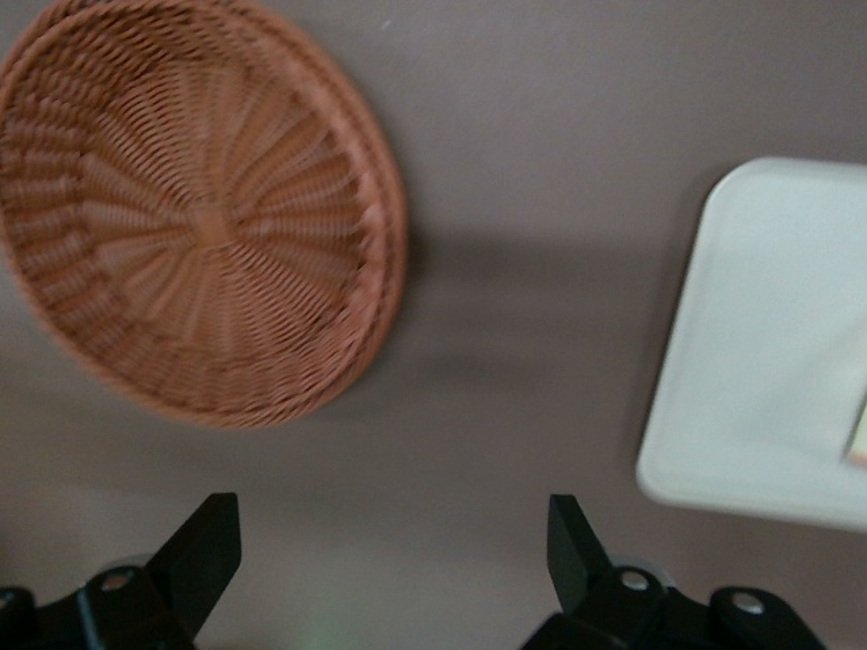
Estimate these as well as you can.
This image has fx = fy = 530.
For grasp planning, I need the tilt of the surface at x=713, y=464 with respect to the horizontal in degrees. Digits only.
0
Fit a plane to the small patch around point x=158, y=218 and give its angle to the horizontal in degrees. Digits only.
1
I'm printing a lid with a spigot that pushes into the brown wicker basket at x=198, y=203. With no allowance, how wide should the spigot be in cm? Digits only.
27.0
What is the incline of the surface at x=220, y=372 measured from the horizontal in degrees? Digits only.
50
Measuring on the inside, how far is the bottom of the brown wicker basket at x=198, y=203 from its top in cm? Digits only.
4.6
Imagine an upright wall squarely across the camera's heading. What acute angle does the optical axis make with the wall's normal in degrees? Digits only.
69
